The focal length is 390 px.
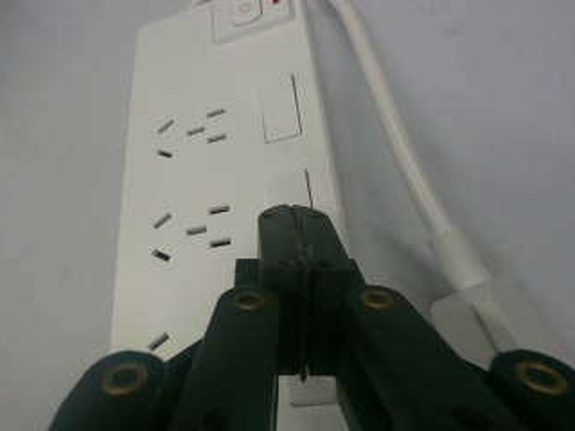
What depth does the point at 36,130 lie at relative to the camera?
0.222 meters

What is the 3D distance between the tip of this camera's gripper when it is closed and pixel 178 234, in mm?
47

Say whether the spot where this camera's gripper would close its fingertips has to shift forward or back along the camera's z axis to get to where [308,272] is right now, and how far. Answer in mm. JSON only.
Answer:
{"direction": "back", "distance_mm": 37}

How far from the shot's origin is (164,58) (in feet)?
0.585

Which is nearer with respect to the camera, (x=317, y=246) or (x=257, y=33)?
(x=317, y=246)

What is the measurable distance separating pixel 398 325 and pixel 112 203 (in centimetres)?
16.0

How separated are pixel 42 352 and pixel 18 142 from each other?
0.432 ft

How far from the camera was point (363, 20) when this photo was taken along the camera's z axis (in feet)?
0.613

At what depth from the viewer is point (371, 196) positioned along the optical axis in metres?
0.152

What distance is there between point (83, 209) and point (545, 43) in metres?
0.214

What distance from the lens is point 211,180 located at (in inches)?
5.68

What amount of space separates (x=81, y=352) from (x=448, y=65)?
195 mm

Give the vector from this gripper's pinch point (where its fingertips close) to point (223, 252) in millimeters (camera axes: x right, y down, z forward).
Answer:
(-22, 6, 19)

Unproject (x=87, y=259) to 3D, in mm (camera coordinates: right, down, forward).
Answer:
(-94, 21, 176)

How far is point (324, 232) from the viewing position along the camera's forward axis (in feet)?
0.290

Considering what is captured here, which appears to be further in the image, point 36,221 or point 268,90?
point 36,221

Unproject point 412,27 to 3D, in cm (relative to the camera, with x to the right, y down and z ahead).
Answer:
(5.5, -8.4, 17.8)

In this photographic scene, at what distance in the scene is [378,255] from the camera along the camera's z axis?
0.469 feet

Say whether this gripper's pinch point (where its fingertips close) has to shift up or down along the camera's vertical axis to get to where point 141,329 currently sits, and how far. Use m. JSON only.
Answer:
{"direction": "down", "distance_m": 0.032}

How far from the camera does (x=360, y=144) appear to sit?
6.38 inches

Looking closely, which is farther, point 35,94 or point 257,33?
point 35,94

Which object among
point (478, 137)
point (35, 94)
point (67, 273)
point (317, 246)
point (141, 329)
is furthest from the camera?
point (35, 94)

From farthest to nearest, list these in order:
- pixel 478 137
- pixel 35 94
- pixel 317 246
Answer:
1. pixel 35 94
2. pixel 478 137
3. pixel 317 246

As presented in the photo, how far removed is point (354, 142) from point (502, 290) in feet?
0.274

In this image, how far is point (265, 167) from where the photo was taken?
14.0 centimetres

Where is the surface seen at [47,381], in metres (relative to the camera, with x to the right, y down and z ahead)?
(-0.103, 0.071, 0.158)

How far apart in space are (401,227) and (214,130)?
3.14 inches
